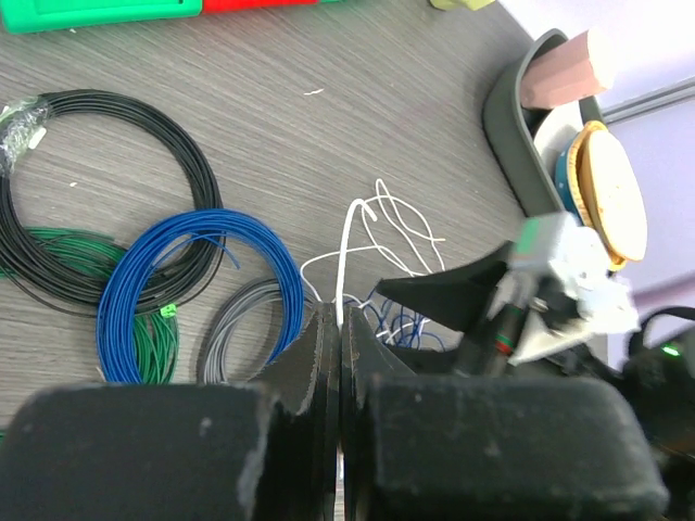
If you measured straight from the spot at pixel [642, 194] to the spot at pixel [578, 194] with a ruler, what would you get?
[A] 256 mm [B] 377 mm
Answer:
B
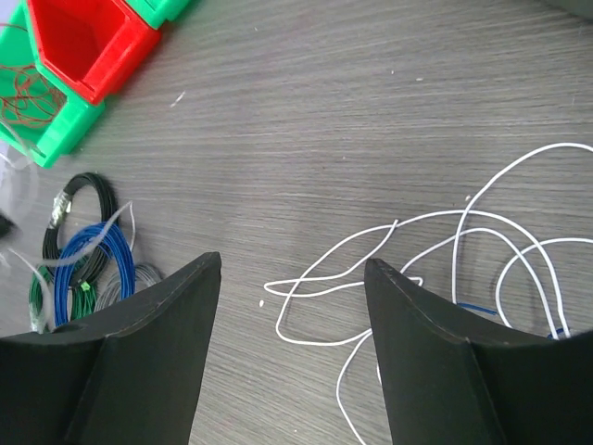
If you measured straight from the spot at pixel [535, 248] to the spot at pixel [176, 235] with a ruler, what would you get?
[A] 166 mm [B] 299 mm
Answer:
B
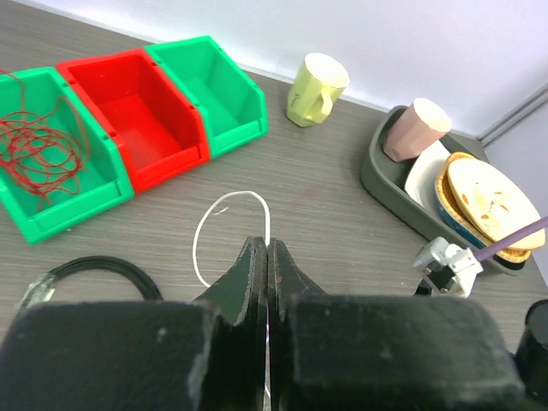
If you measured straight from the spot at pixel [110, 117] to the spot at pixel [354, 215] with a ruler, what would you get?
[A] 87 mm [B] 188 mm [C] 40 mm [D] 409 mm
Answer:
D
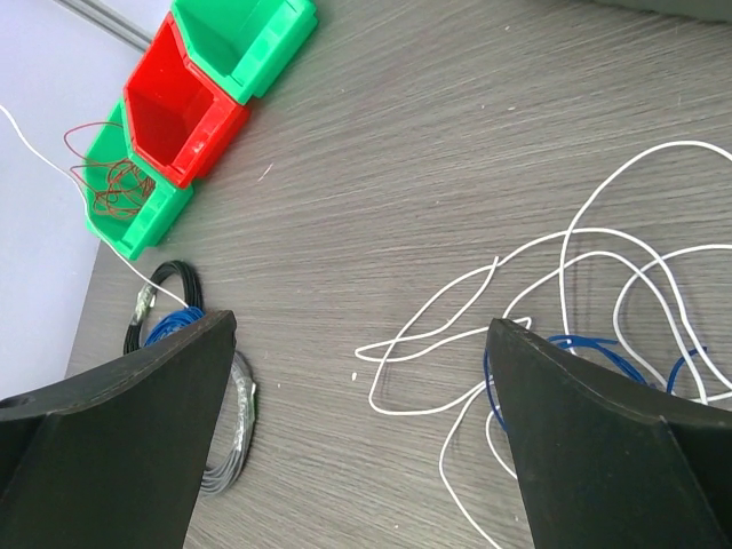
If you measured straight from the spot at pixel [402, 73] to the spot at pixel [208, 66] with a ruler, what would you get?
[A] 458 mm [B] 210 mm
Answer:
B
